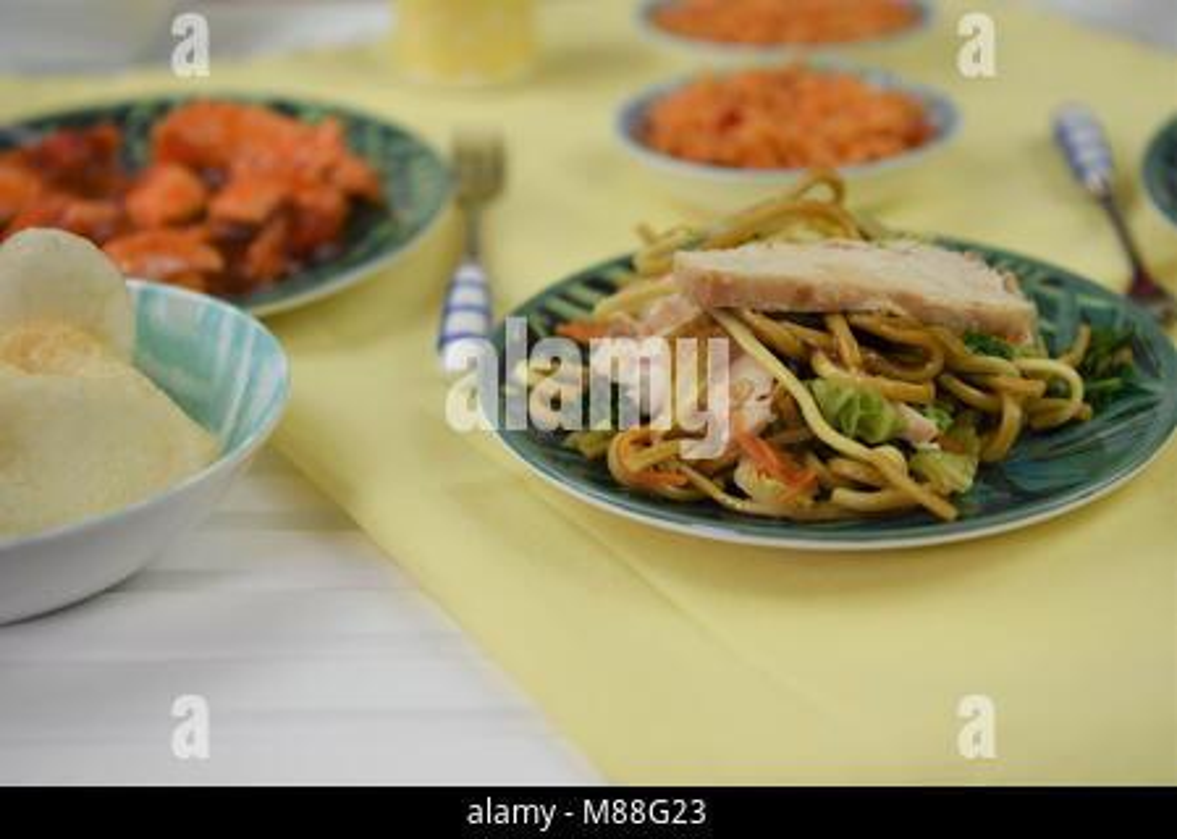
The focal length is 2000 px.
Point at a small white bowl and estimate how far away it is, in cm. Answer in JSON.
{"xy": [769, 179], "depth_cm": 85.2}
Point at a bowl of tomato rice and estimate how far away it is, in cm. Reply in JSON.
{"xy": [779, 129], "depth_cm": 90.1}
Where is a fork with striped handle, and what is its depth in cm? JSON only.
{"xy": [470, 268], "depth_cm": 81.6}
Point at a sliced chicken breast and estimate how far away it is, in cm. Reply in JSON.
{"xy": [861, 284], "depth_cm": 67.1}
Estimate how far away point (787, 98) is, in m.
0.941
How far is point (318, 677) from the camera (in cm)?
61.7
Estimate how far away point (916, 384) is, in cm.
66.9
